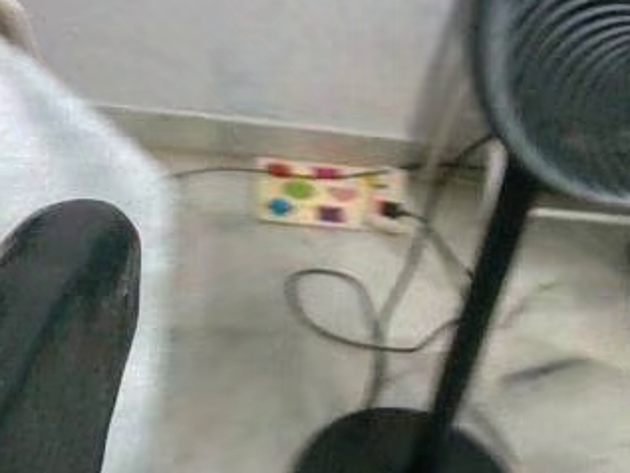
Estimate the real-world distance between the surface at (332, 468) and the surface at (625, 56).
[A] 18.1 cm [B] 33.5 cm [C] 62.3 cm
C
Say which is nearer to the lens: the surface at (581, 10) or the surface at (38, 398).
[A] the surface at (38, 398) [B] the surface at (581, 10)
A
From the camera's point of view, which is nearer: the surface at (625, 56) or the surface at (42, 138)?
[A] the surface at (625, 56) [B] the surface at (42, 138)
B
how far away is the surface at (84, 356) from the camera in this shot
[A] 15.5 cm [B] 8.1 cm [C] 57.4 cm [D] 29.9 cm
B
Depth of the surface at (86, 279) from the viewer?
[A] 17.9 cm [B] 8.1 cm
B
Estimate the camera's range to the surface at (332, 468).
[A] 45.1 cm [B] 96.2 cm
B
